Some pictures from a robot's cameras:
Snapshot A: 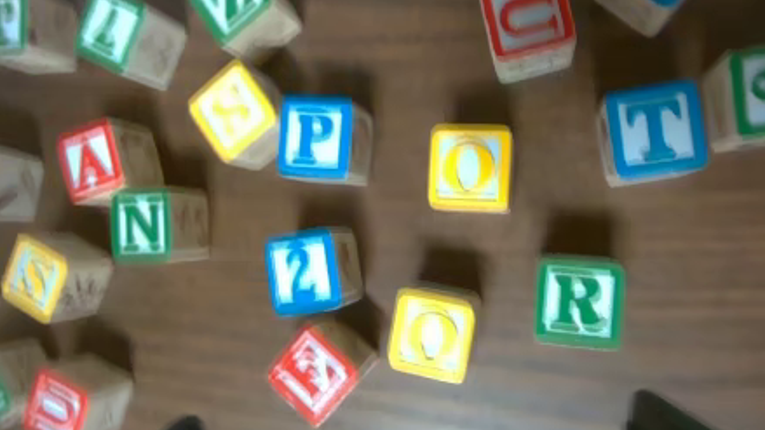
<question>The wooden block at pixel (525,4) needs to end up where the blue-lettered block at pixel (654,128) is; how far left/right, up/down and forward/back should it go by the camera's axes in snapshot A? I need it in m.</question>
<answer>Right by 0.043 meters; down by 0.047 meters; back by 0.009 meters</answer>
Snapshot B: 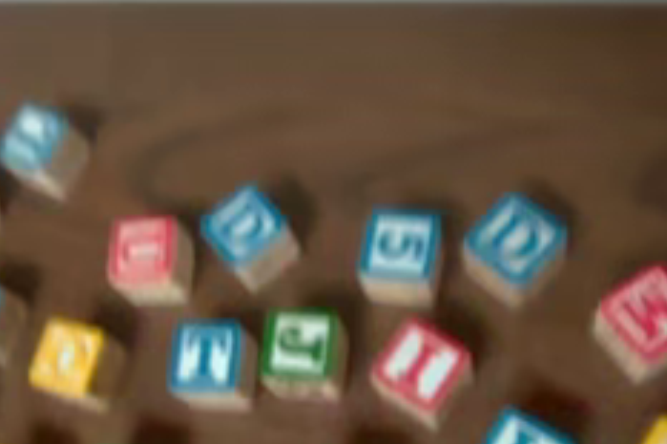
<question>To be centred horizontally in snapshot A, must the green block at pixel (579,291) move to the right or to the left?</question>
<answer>Left</answer>
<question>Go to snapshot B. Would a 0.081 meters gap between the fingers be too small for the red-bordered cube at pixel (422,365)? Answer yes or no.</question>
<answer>No</answer>
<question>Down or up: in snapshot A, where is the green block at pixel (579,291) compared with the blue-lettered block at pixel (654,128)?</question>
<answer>Down</answer>
